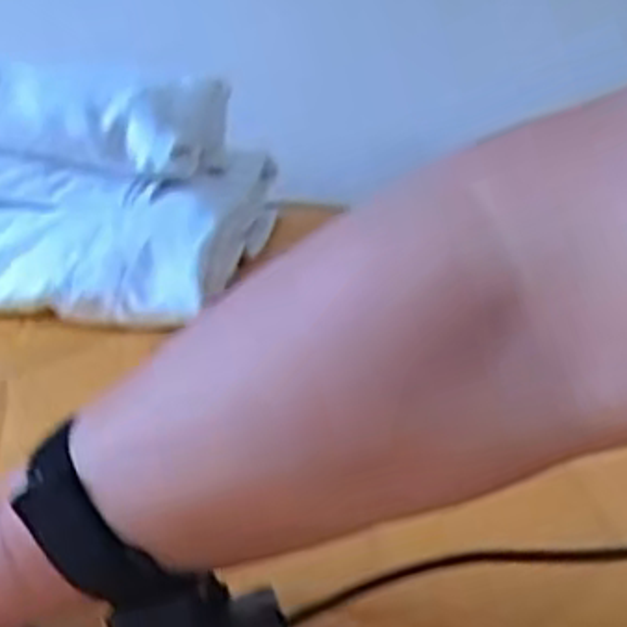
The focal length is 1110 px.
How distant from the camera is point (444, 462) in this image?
33.2cm

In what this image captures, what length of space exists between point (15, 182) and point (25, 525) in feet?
1.36

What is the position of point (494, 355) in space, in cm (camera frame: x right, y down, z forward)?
(5.0, 1.1, 31.0)

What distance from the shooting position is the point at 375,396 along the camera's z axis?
32.1 cm

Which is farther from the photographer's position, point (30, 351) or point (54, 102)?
point (54, 102)

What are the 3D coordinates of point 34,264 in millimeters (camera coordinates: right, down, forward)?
(-174, -31, 681)

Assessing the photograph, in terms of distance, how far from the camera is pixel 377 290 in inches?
12.52

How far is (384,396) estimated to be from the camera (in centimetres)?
32.1

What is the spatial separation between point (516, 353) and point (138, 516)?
133 mm

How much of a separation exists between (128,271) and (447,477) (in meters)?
0.38

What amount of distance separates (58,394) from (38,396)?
1.1cm

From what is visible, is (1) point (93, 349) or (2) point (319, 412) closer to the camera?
(2) point (319, 412)

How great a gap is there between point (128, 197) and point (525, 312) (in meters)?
0.47

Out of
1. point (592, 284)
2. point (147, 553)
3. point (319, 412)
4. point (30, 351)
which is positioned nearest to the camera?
point (592, 284)

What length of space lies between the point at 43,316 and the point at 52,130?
130mm

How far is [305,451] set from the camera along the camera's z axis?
0.33 m

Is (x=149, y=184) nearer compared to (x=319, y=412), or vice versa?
(x=319, y=412)

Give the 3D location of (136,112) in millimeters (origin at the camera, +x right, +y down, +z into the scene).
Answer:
(-125, -143, 776)

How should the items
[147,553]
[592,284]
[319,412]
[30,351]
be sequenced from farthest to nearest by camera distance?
1. [30,351]
2. [147,553]
3. [319,412]
4. [592,284]

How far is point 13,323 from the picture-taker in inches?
27.40

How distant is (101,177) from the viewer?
0.73m

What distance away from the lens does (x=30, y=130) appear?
0.73 metres

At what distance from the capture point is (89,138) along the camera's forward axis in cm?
74.4
